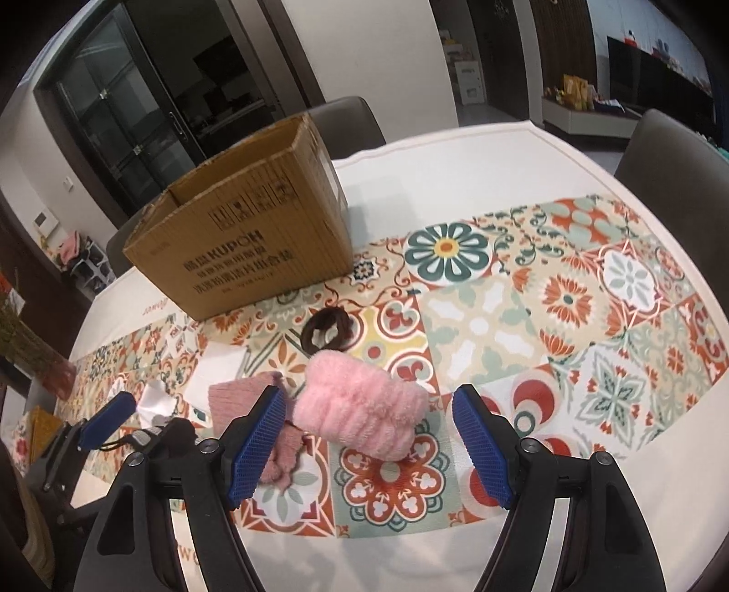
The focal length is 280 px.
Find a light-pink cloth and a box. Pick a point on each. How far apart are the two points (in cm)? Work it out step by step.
Light-pink cloth: at (353, 403), depth ≈ 14.9 cm
Box: at (251, 227), depth ≈ 22.6 cm
Gap in the image plane ≈ 15.9 cm
Depth gap = 22.6 − 14.9 = 7.7 cm
Distance = √(gap in the image plane² + depth gap²) = √(15.9² + 7.7²) = 17.7 cm
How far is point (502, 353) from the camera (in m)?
0.20
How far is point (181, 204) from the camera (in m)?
0.32
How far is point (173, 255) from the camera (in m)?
0.23
